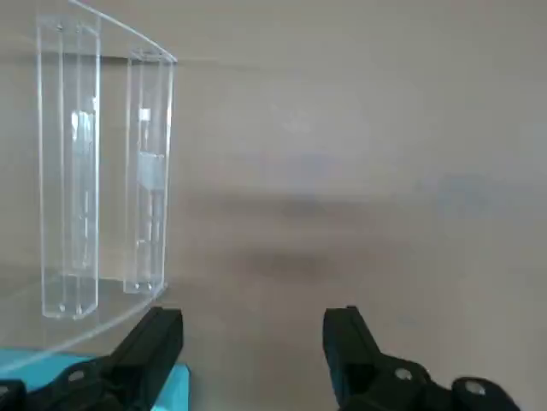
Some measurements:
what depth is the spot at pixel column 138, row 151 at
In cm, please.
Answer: Looking through the camera, the spot at pixel column 138, row 151 is about 44.9 cm away.
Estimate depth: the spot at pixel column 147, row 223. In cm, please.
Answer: From where the picture was taken, the spot at pixel column 147, row 223 is about 46.3 cm away.
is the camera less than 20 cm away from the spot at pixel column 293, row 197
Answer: No.
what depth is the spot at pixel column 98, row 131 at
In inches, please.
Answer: The spot at pixel column 98, row 131 has a depth from the camera of 17.6 in.
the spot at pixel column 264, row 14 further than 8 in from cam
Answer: Yes.
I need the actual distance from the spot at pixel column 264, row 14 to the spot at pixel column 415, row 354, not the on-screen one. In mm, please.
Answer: The straight-line distance between the spot at pixel column 264, row 14 and the spot at pixel column 415, row 354 is 513 mm.
